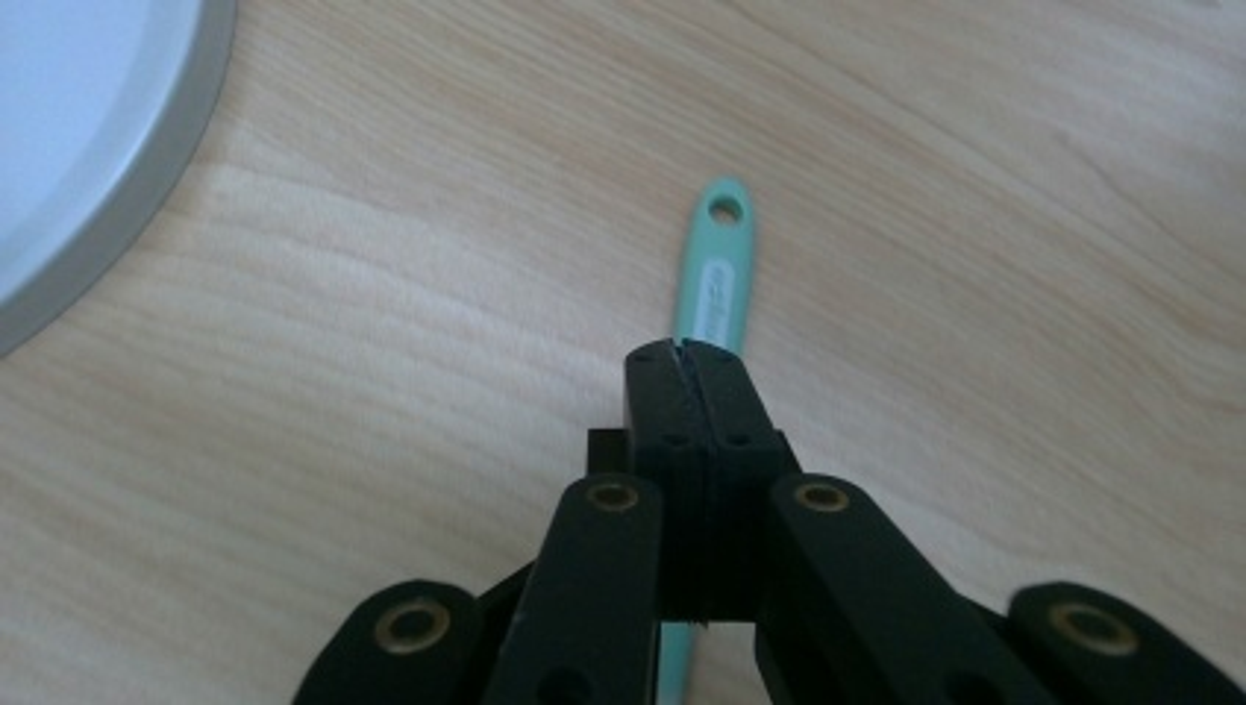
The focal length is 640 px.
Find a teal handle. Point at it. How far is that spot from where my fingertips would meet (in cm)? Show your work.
Where the fingertips would meet: pixel (671, 401), depth ≈ 11.2 cm
Teal handle: pixel (715, 283), depth ≈ 13.6 cm
Ahead = object depth − fingertip depth = 13.6 − 11.2 = 2.4 cm
Right of the fingertips ≈ 1.1 cm
Down from the fingertips ≈ -2.3 cm
Straight-line distance = √(ahead² + right² + down²) = √(2.4² + 1.1² + (-2.3)²) = 3.5 cm
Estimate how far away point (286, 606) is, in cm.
12.4
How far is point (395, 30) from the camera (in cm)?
15.2
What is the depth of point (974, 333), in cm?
14.1
